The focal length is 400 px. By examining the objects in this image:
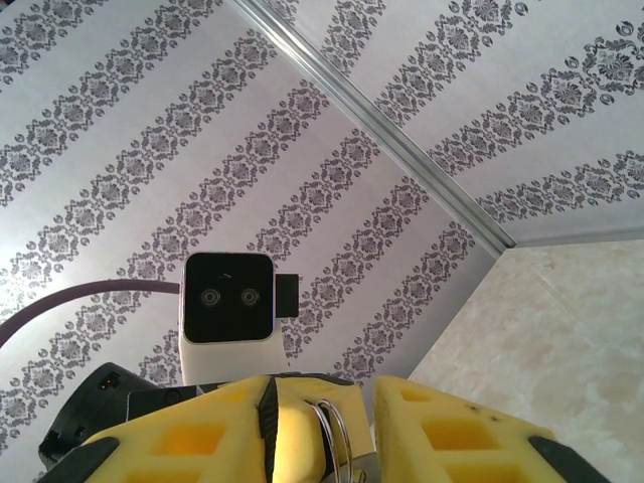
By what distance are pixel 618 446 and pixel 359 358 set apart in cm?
44.8

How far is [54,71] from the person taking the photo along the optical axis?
67.3 centimetres

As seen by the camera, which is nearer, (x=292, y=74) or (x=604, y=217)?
(x=604, y=217)

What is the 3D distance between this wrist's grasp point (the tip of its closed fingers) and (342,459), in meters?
0.018

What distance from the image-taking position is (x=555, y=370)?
45.1 cm

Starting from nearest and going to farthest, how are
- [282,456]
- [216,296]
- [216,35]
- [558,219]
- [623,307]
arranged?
[282,456], [216,296], [623,307], [558,219], [216,35]

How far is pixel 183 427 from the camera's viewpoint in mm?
72

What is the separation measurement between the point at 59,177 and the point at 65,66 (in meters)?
0.193

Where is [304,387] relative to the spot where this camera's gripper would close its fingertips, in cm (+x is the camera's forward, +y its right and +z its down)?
(4.0, -0.7, 1.3)

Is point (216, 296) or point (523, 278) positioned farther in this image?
point (523, 278)

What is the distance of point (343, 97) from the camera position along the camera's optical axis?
0.753m

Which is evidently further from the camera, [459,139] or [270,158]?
[270,158]

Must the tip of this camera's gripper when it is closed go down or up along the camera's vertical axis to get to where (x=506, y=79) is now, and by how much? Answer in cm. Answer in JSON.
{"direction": "up", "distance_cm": 24.5}

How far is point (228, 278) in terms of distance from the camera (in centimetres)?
18.4

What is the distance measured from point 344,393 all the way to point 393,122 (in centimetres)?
70.1

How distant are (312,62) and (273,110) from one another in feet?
0.382

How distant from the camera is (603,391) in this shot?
1.268 ft

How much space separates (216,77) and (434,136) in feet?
1.345

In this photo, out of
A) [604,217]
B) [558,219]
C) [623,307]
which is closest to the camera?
[623,307]

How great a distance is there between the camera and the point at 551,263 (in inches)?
23.78

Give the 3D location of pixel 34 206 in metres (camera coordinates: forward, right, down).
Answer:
(0.659, -0.484, -0.066)

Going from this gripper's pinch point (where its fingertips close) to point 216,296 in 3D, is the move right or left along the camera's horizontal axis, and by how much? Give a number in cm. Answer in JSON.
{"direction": "left", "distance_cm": 4.9}

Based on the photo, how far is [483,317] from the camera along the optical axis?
65.2cm

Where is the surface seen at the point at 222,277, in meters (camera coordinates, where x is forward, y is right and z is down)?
(0.182, -0.046, 0.014)

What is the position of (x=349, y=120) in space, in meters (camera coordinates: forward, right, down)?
(0.770, 0.053, -0.244)

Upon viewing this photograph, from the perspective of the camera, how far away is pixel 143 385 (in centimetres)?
23.0
